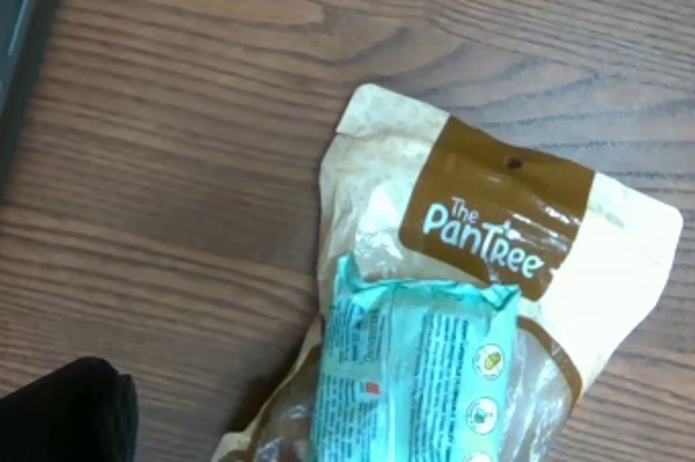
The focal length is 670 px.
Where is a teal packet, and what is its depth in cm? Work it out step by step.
Pixel: (407, 395)
Endpoints: (316, 391), (507, 418)
Span in the image = sqrt((507 - 316)^2 + (418 - 391)^2) = 193 px
Actual span: about 7.2 cm
Distance = focal length * actual span / span in the image = 670 * 7.2 / 193 = 25.0 cm
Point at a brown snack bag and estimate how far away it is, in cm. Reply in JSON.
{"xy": [499, 236], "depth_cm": 26.9}
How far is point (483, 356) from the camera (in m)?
0.241
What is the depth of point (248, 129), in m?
0.303
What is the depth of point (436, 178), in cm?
27.5
